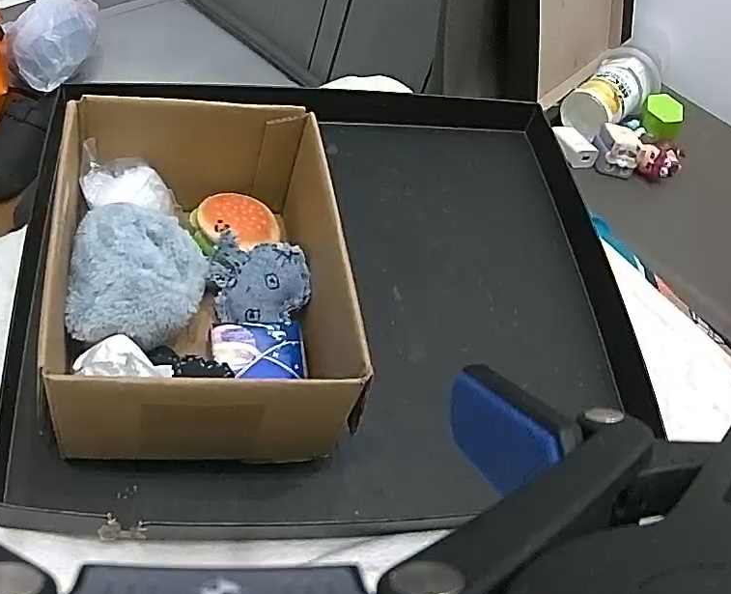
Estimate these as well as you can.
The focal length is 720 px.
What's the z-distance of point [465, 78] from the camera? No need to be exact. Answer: Around 72 centimeters.
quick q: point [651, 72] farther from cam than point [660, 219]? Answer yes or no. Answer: Yes
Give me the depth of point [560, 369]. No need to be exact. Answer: Close to 51 centimeters.
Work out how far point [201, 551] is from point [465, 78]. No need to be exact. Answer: About 55 centimeters.
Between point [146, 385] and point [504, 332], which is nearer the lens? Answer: Point [146, 385], by the look of it.
